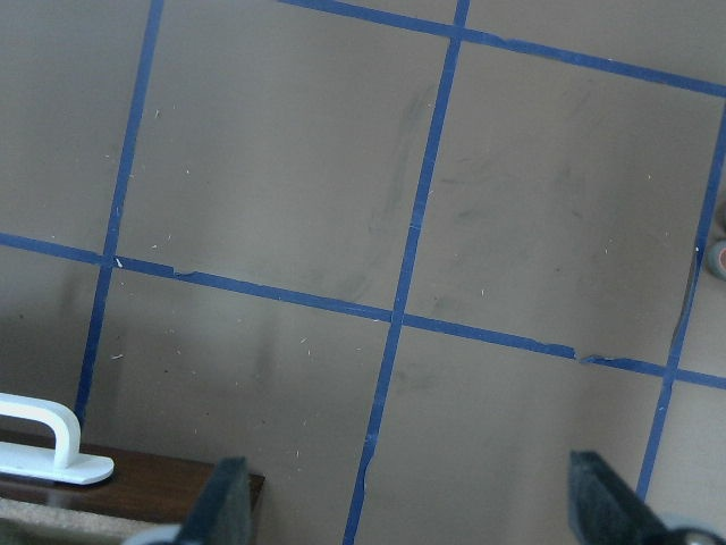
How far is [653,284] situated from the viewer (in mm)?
442

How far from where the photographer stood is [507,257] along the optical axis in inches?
17.27

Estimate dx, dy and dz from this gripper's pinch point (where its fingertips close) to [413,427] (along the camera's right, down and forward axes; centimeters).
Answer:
(2.9, 7.2, 28.5)

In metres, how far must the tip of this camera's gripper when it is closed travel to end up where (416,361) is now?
0.284

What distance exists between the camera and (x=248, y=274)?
1.430 feet

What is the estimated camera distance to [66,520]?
0.313 metres

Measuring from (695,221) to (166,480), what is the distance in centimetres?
47.0

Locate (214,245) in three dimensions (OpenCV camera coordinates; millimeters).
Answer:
(-123, -24, 434)

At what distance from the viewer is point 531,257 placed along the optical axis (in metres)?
0.439

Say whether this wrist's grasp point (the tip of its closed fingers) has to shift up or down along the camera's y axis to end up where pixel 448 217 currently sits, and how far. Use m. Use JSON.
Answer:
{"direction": "up", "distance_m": 0.105}

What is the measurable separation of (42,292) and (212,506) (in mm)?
394

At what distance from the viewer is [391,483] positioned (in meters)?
0.448

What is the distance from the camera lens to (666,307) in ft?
1.454

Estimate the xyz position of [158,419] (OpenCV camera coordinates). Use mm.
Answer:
(-173, 122, 442)

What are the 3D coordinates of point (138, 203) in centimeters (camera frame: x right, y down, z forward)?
(-18.5, -5.8, 43.1)

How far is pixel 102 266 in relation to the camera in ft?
1.421

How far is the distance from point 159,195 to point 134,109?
0.236 ft

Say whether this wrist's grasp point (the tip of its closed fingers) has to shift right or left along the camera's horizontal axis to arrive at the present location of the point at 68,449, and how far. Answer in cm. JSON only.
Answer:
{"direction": "left", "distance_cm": 19.1}

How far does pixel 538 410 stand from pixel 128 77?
0.436 metres

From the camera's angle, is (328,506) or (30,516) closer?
(30,516)

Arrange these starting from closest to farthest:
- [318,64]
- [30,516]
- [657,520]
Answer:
[657,520]
[30,516]
[318,64]

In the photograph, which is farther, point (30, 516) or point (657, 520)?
point (30, 516)

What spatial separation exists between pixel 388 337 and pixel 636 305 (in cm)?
21.1

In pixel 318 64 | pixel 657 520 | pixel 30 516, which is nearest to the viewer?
pixel 657 520

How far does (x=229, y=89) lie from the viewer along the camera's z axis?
42.7cm

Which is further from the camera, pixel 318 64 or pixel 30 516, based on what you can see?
pixel 318 64

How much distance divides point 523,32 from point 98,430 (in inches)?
18.99
